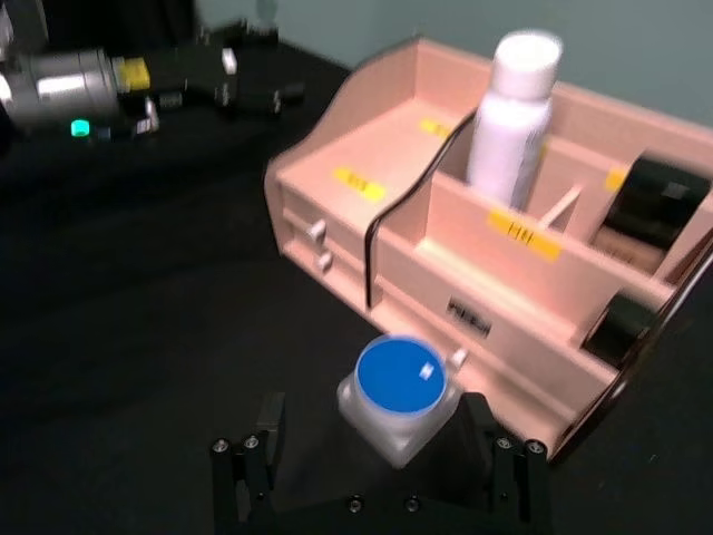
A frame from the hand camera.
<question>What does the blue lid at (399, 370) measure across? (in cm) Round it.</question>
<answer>5cm</answer>
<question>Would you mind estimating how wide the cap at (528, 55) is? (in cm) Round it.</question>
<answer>3cm</answer>
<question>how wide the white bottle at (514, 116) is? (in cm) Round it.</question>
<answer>4cm</answer>
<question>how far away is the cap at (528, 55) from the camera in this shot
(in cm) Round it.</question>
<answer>24cm</answer>
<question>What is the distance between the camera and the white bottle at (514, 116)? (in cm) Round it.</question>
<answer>25cm</answer>
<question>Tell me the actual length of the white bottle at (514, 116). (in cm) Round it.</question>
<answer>10cm</answer>
